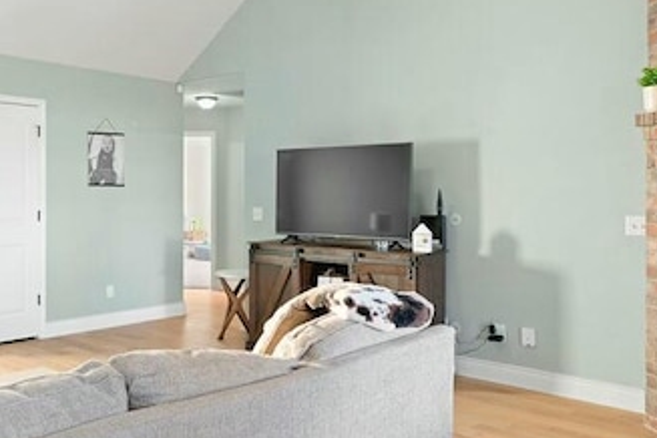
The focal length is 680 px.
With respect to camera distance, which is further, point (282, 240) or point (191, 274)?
point (191, 274)

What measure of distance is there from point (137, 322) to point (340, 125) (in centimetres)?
278

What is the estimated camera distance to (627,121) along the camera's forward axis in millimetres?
4225

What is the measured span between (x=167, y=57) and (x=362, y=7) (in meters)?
2.05

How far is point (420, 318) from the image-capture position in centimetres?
258

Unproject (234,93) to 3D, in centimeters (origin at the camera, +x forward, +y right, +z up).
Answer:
(649, -92, 121)

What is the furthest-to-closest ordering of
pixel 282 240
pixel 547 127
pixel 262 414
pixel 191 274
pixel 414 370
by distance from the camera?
pixel 191 274 > pixel 282 240 > pixel 547 127 > pixel 414 370 > pixel 262 414

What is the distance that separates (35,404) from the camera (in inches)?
57.8

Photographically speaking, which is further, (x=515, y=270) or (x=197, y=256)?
(x=197, y=256)

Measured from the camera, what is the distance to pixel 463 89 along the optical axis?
4.85 metres

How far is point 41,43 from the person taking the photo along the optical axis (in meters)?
5.38

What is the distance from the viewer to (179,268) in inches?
272

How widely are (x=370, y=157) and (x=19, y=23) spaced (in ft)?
9.57

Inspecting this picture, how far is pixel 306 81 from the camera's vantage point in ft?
18.6

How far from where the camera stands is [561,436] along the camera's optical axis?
3820mm

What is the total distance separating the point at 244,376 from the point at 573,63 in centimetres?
333

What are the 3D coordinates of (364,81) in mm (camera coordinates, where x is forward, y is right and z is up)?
(5318, 262, 1064)

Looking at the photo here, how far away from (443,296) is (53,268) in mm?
3296

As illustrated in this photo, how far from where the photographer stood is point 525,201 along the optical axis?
15.2 ft

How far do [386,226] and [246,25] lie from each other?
243 cm

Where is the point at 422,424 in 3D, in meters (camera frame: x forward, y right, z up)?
(2.51, 0.32, -0.72)

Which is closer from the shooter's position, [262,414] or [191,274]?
[262,414]

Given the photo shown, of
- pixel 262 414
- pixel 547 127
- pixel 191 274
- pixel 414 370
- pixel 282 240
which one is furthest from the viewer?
pixel 191 274
